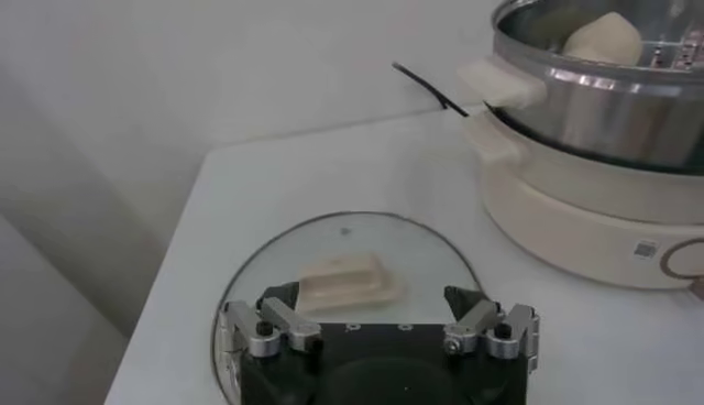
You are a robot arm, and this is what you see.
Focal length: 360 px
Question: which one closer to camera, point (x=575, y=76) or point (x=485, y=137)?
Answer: point (x=575, y=76)

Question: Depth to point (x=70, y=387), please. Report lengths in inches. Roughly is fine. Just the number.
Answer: 24

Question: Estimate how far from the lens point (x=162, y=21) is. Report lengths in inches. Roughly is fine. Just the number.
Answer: 21

